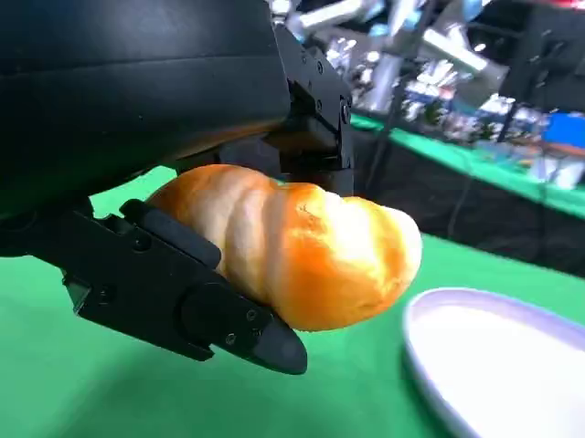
The distance of the roll at 292,252 from the point at 190,344 is about 35 mm.
Seen from the camera, the roll at 292,252 lies at a depth of 100 mm.
The camera sees the point at 190,344 at a depth of 90 mm.
Comparing the point at 454,380 with the point at 567,326, the nearer to the camera is the point at 454,380.
Comparing the point at 568,103 and the point at 163,401, the smaller distance from the camera belongs to the point at 163,401.
The distance of the point at 377,415 from the point at 567,326 is about 199 mm.
Of the pair the point at 377,415 and the point at 488,22, the one farther out is the point at 488,22.
The point at 568,103 lies at a distance from the point at 163,401 of about 2741 mm.
